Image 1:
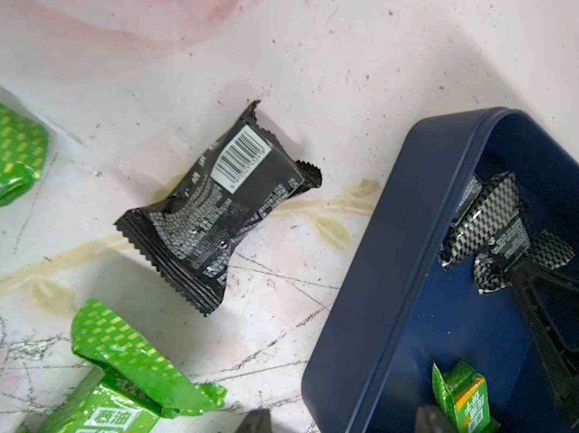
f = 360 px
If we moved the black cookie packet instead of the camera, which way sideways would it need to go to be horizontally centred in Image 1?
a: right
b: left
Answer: a
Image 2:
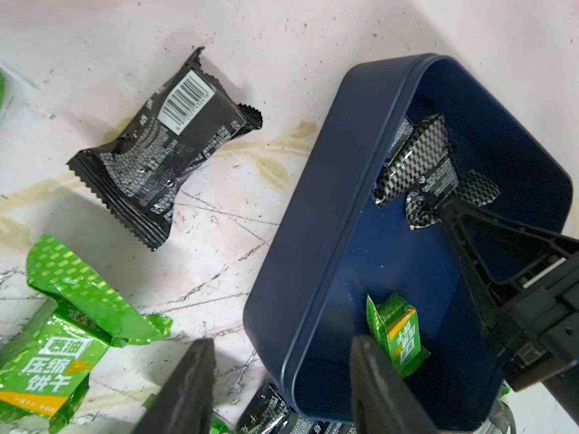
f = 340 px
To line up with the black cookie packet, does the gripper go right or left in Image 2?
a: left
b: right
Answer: a
